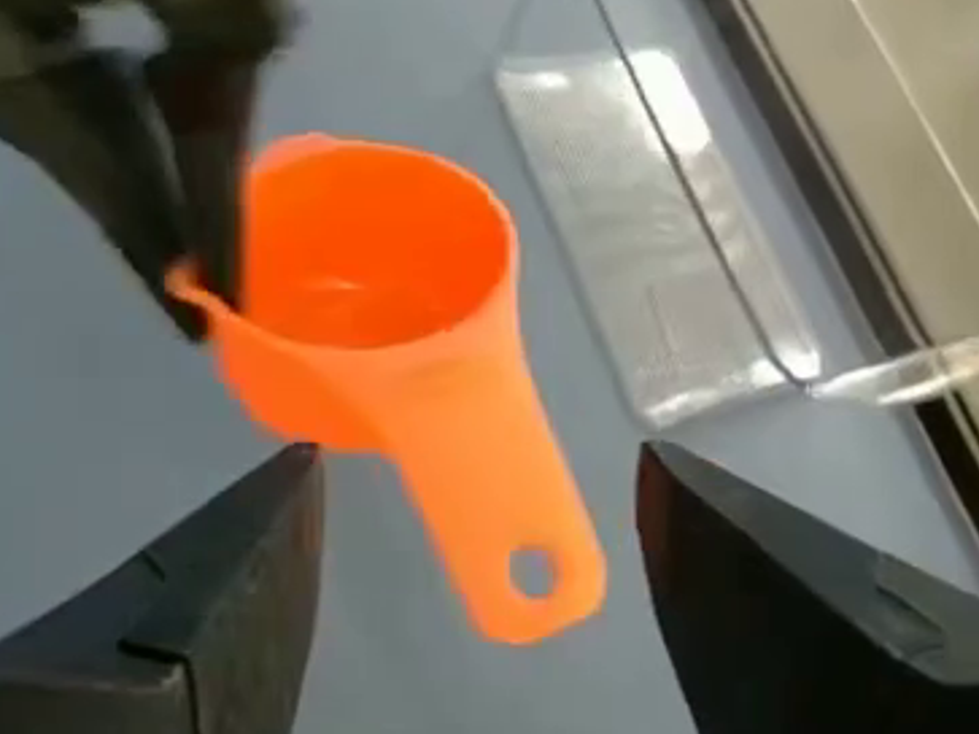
the orange handle at 486,476 fingertip range: 0.075 m
forward reach from fingertips to the orange cup at 373,354: 0.066 m
the orange cup at 373,354 lateral offset from the fingertips: left: 0.020 m
